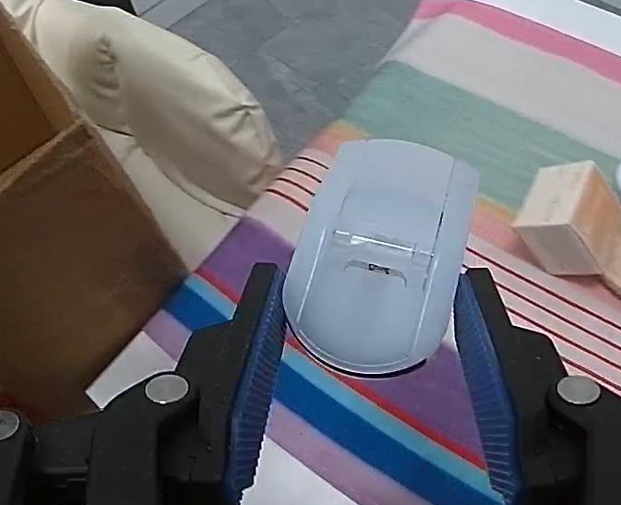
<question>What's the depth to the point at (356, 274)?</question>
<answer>4.8 in.</answer>
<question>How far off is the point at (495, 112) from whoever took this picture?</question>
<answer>16.8 in.</answer>
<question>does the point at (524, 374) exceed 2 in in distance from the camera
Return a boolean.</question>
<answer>True</answer>
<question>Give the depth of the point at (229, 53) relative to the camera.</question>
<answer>48.2 in.</answer>
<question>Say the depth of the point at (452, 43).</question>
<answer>18.6 in.</answer>
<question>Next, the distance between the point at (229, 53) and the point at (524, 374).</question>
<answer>49.3 in.</answer>
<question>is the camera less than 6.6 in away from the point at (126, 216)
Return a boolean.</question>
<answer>False</answer>
